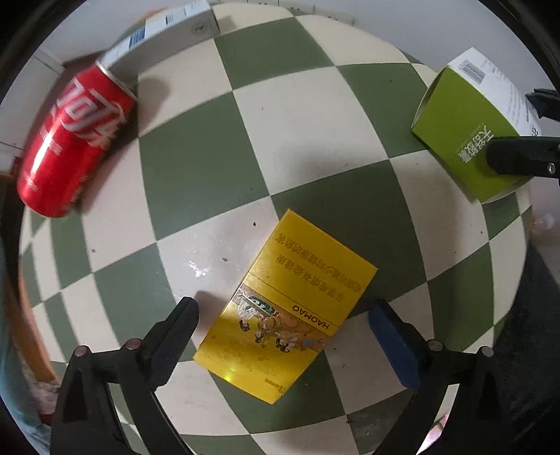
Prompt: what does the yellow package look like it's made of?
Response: Thin printed cardboard

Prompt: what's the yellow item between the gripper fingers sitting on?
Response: It's sitting on the green-and-cream checked surface.

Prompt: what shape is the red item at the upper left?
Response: It's a cylinder, like a drink can.

Prompt: Could you estimate how far point column 224, row 269 is from the camera in cm?
Response: approx. 11.2 centimetres

Prompt: Along the viewing direction, how far away is the green-and-cream checked table at column 210, row 168 in cm?
Response: approx. 11.4 centimetres

Prompt: what is distance of the flat yellow cardboard box at column 287, row 308 to the camera
Report lengths in cm.
Response: approx. 10.2 centimetres

